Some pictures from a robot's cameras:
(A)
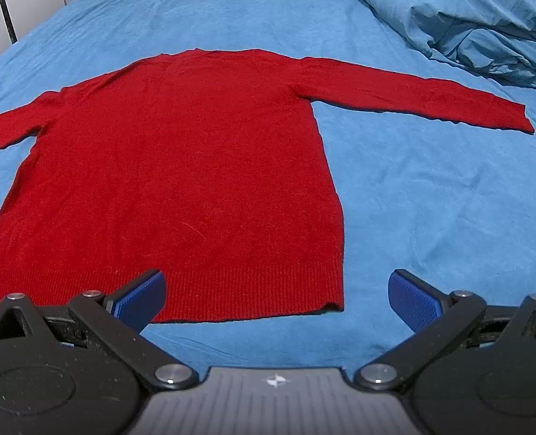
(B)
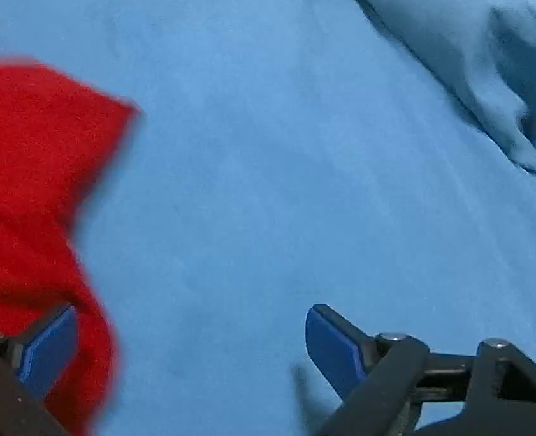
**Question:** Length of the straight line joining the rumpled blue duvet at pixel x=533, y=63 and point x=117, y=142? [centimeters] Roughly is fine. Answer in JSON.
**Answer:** {"estimate_cm": 30}

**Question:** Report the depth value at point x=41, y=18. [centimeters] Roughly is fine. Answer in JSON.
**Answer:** {"estimate_cm": 33}

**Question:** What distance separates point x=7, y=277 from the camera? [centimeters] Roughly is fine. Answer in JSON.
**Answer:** {"estimate_cm": 15}

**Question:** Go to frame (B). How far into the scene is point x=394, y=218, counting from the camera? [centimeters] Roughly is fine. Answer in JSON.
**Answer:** {"estimate_cm": 24}

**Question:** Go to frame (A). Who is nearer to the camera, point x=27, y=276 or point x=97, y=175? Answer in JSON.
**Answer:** {"estimate": "point x=27, y=276"}

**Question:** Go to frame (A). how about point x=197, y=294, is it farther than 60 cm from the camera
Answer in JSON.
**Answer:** {"estimate": false}

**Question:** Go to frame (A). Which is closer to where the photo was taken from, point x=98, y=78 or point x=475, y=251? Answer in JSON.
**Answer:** {"estimate": "point x=475, y=251"}

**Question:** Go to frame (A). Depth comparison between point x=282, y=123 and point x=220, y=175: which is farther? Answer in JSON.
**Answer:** {"estimate": "point x=282, y=123"}

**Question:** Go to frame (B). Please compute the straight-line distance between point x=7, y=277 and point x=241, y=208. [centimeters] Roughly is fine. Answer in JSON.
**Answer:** {"estimate_cm": 11}

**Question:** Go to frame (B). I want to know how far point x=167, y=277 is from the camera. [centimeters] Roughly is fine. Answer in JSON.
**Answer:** {"estimate_cm": 18}

